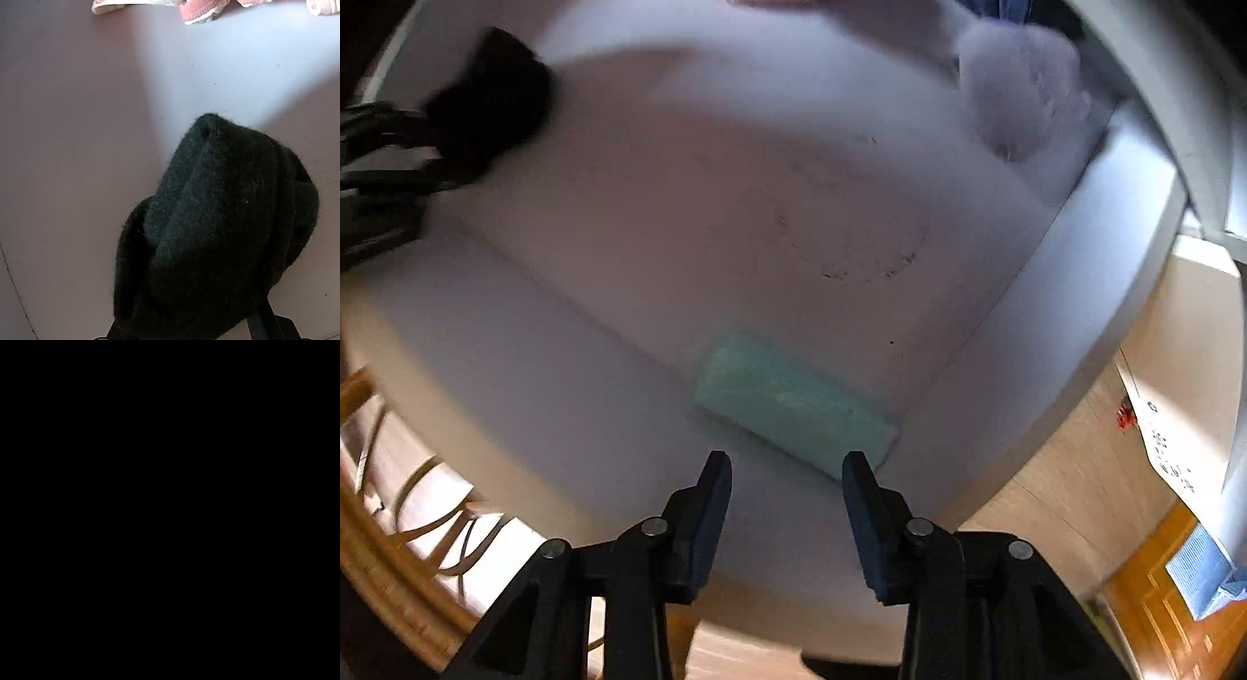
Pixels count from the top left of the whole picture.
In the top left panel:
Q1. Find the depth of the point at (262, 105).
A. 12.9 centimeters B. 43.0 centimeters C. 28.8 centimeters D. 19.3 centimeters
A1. D. 19.3 centimeters

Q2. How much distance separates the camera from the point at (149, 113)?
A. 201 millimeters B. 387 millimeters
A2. A. 201 millimeters

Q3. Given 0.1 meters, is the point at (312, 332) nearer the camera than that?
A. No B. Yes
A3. A. No

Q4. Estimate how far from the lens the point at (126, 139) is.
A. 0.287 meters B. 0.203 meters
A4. B. 0.203 meters

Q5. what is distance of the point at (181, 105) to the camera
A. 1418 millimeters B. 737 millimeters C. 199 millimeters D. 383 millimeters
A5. C. 199 millimeters

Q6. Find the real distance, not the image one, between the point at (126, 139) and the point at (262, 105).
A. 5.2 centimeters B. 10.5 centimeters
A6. B. 10.5 centimeters

